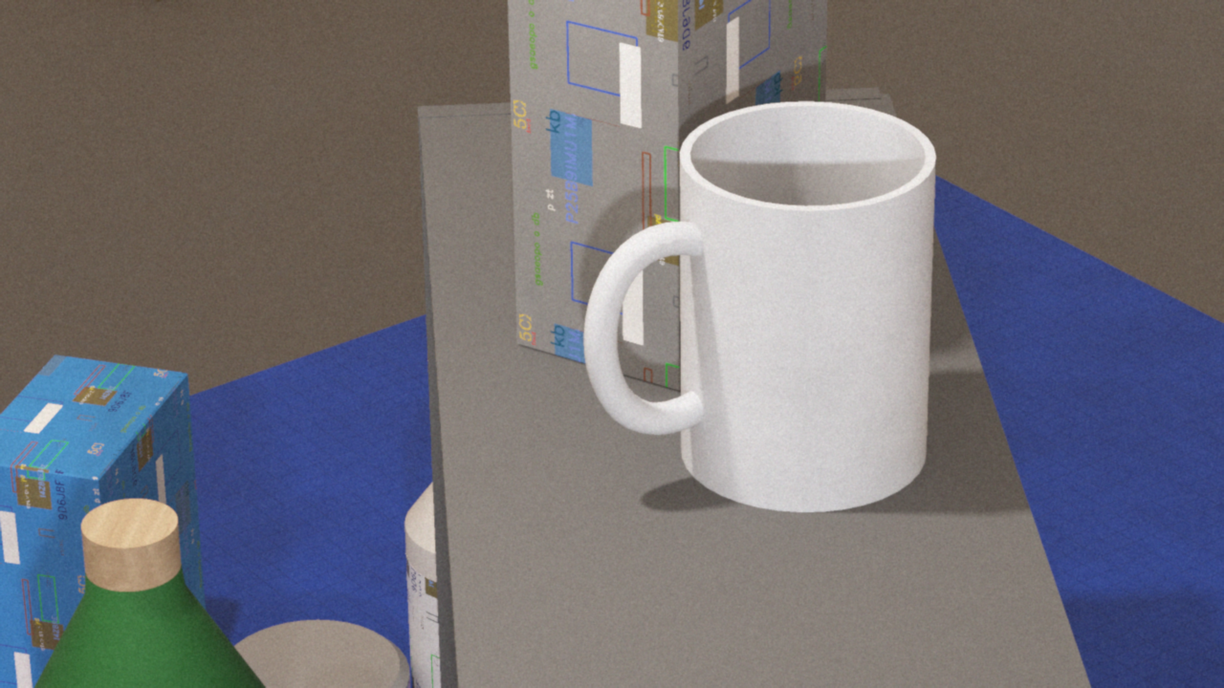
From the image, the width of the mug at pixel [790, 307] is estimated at 0.105 m.
